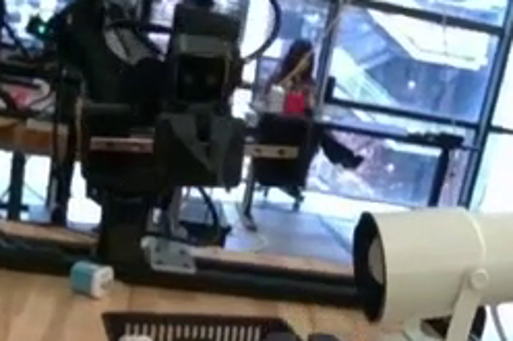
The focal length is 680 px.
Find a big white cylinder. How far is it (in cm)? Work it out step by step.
Pixel: (427, 251)
Opposite edges: (442, 209), (450, 312)
Size in pixels = sqrt((450 - 442)^2 + (312 - 209)^2) = 103 px
Physical size: about 9.4 cm
Distance = focal length * physical size / size in pixels = 680 * 9.4 / 103 = 62.1 cm
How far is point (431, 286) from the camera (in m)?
0.603
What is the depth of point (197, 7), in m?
0.577
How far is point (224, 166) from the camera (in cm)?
52.7
